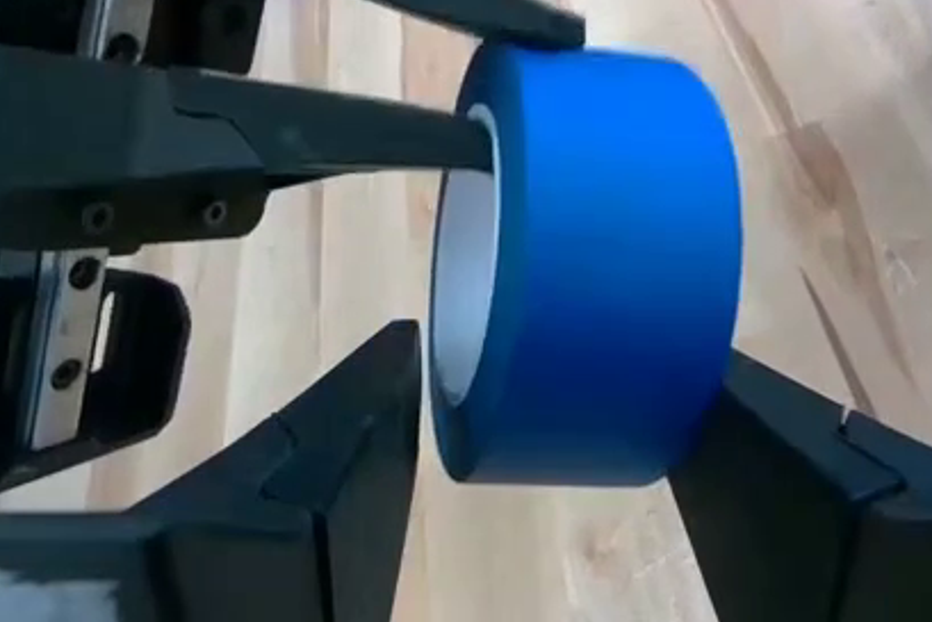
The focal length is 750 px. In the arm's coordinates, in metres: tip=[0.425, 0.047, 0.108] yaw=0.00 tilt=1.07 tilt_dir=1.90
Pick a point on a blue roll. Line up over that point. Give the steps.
Blue roll: pixel (586, 258)
Where the gripper would land: (551, 359)
Error right in the image ≈ 0.019 m
Error up in the image ≈ -0.006 m (measured parallel to the ground, though from here the point appears above the landing spot)
Image right, in the arm's axes = (cos(yaw), sin(yaw)) = (cos(0.00), sin(0.00)) = (1.000, 0.000)
Image up, in the arm's axes = (-sin(yaw), cos(yaw)) = (0.000, 1.000)
Move = error right × image right + error up × image up = 0.019 × (1.000, 0.000) + (-0.006) × (0.000, 1.000) = (0.019, -0.006) m
New position = tip + move = (0.425, 0.047) + (0.019, -0.006) = (0.444, 0.041) m
Distance to move = √(0.019² + (-0.006)²) = 0.01992 m
Lined up before moving (within 0.02 m)? 0.01992 < 0.02, so yes
